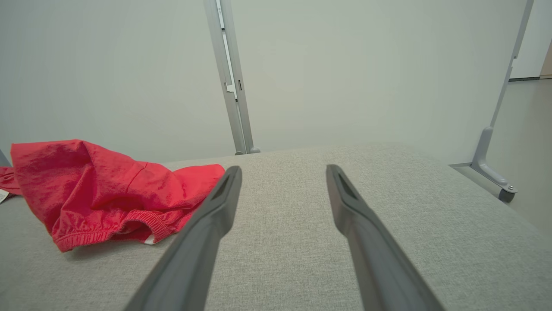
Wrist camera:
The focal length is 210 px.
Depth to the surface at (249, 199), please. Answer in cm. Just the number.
33.8
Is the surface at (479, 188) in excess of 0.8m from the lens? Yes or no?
No
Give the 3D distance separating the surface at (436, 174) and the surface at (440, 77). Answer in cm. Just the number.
58.4
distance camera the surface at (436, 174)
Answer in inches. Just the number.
14.6
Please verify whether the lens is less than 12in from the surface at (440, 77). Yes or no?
No
